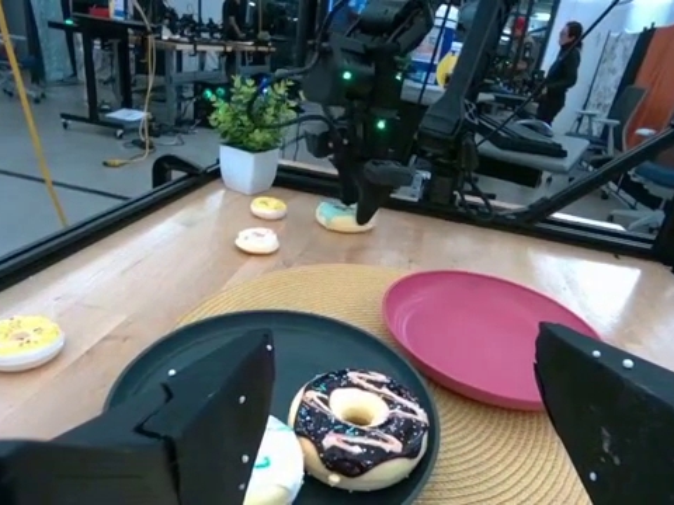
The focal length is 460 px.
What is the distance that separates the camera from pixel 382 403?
0.900 feet

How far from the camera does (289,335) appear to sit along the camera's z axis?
0.36 meters

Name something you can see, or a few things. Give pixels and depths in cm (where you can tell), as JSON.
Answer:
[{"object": "black plate", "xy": [284, 359]}, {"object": "round woven mat", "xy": [513, 446], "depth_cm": 30.0}, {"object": "red plate", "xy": [496, 337], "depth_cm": 41.1}]

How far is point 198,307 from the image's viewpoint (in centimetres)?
40.9

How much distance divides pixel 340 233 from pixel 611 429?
54.5 cm

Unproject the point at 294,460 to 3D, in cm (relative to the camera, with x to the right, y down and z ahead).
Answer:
(-2.1, 10.5, 22.9)

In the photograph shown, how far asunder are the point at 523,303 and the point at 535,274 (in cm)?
14.0

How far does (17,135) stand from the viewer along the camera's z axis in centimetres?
386.7

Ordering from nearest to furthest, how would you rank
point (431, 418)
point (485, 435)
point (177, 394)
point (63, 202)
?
1. point (177, 394)
2. point (431, 418)
3. point (485, 435)
4. point (63, 202)

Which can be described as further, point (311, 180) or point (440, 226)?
point (311, 180)

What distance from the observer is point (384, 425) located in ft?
0.84

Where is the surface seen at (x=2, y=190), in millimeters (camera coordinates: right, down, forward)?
(-2022, -377, 2831)

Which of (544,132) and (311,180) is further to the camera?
(544,132)

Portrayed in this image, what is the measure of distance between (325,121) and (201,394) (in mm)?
510

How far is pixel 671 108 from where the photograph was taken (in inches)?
132.41

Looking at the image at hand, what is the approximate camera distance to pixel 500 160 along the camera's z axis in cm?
103.5

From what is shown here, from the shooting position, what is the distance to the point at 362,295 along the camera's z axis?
0.46m

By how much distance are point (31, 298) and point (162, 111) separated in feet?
15.46
